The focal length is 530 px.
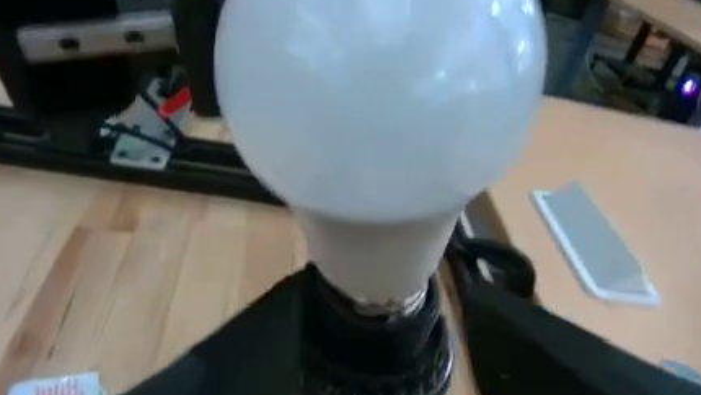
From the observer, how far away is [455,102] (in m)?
0.08

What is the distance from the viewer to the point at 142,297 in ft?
1.27

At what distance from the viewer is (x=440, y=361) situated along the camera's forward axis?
0.429 feet

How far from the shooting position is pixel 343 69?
0.08 meters

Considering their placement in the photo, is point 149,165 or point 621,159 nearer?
point 149,165

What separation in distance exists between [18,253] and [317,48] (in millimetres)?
406

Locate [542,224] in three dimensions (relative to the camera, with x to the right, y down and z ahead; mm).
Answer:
(217, 31, 600)

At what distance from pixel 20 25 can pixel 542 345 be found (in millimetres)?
176

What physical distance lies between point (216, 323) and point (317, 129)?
0.34m

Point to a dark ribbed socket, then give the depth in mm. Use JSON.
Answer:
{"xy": [372, 351], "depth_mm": 120}

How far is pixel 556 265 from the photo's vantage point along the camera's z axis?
1.768 feet

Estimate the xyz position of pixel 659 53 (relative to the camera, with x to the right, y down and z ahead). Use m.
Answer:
(2.094, -0.976, 3.595)

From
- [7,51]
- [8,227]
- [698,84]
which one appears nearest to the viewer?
[7,51]

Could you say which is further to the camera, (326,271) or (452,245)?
(452,245)

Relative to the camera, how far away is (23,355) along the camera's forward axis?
329 millimetres

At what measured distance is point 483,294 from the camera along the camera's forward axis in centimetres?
9.7

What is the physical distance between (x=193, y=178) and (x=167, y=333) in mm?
176

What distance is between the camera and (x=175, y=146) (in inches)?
20.62
